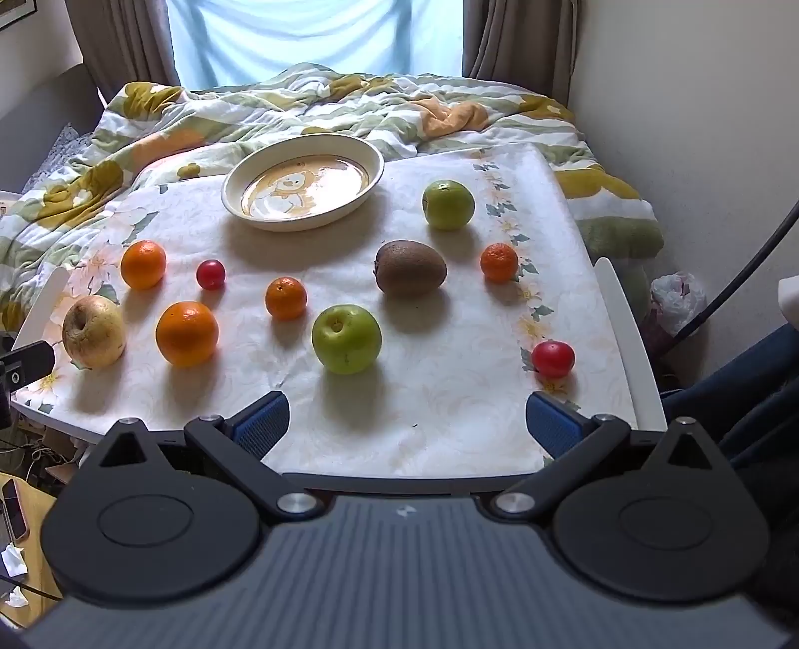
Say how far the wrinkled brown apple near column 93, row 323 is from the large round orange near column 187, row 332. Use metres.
0.11 metres

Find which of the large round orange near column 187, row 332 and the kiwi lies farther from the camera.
the kiwi

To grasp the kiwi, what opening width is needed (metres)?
0.06 metres

